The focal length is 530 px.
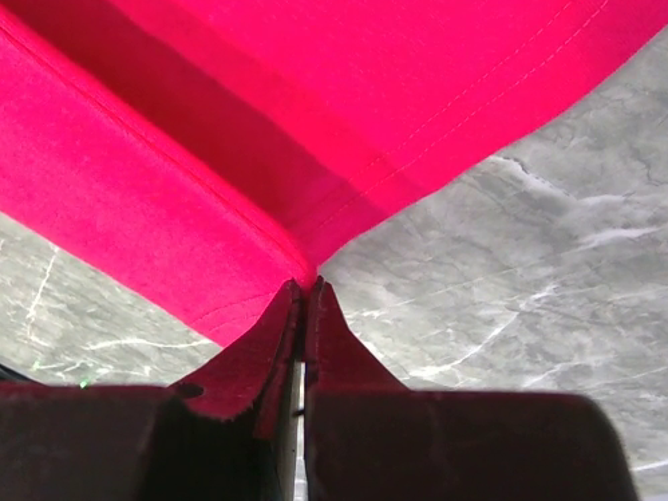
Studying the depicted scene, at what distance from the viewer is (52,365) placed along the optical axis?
31.4cm

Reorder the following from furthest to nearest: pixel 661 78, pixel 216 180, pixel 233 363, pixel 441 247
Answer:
1. pixel 441 247
2. pixel 216 180
3. pixel 661 78
4. pixel 233 363

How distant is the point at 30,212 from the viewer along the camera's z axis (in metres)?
0.180

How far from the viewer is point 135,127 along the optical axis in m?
0.149

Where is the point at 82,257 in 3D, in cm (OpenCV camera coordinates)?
(-9.3, 0.3, 19.3)

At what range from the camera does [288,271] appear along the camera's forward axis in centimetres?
16.4

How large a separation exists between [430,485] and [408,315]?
7.25 inches

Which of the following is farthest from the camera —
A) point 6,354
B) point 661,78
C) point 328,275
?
point 6,354

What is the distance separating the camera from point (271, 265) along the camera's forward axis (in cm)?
16.7

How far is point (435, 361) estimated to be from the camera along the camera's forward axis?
0.764ft

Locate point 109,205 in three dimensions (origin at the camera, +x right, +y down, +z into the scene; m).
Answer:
(-0.073, -0.015, 0.169)

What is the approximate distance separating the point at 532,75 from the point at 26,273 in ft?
0.770

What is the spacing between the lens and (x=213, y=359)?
0.090 m

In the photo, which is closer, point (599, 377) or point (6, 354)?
point (599, 377)

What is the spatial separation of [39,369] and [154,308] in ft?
0.435

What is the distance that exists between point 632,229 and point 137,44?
0.155m

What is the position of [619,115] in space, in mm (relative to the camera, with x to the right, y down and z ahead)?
(74, -35, 135)

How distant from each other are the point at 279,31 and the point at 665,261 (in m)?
0.138

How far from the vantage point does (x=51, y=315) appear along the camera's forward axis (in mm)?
271

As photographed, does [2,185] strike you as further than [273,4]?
Yes

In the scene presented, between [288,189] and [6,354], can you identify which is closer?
[288,189]

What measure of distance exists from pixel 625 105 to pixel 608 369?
123mm

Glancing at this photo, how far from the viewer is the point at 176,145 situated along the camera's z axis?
15.6cm
